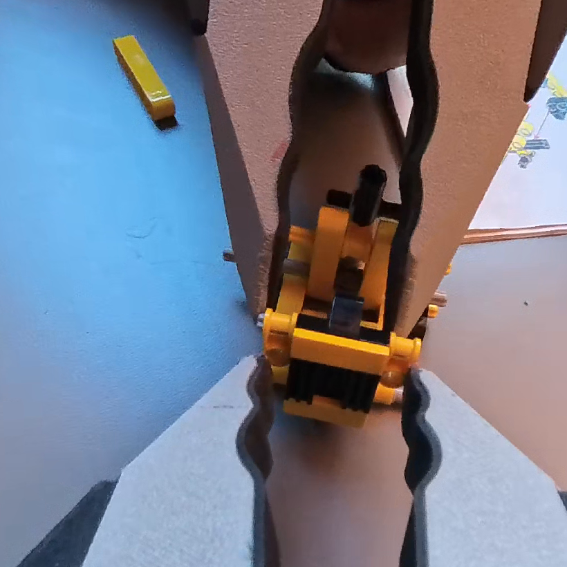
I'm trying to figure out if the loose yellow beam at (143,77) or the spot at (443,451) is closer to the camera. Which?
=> The spot at (443,451).
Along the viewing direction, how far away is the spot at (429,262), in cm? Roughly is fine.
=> Approximately 14 centimeters.
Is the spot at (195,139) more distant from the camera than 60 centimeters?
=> No.
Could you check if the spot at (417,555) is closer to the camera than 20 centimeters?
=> Yes.
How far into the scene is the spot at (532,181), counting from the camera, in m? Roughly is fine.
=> Approximately 0.23 meters.
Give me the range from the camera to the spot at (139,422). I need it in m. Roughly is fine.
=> Approximately 0.17 meters.
